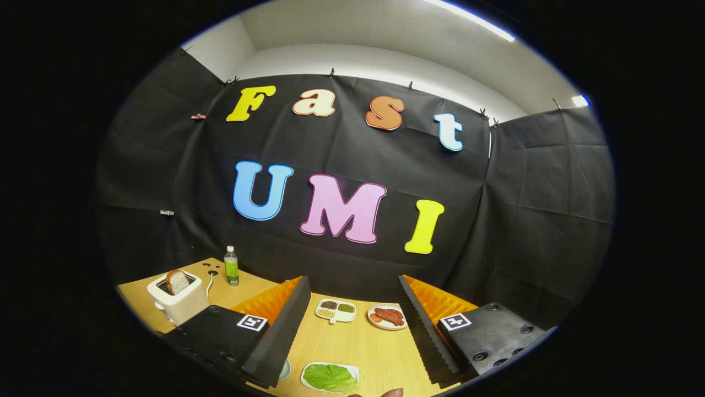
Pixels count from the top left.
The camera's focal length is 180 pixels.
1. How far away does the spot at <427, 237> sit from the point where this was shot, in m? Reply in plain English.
The spot at <427, 237> has a depth from the camera of 0.799 metres.
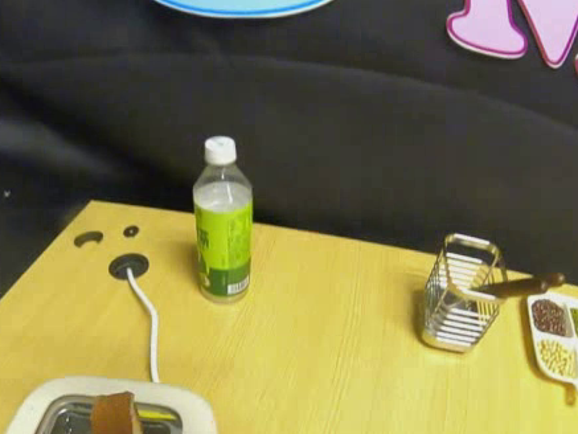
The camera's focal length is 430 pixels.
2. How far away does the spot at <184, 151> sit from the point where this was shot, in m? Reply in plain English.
The spot at <184, 151> has a depth from the camera of 0.611 metres.
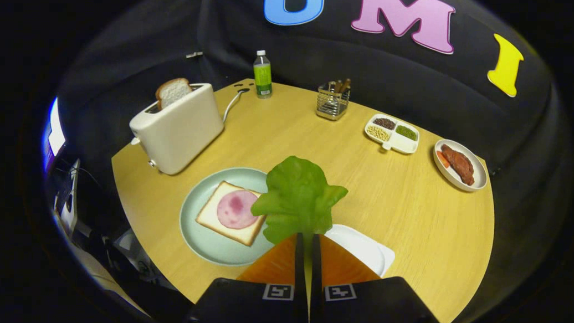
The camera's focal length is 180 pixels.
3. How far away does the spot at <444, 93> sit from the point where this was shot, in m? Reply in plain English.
The spot at <444, 93> has a depth from the camera of 0.383 metres.
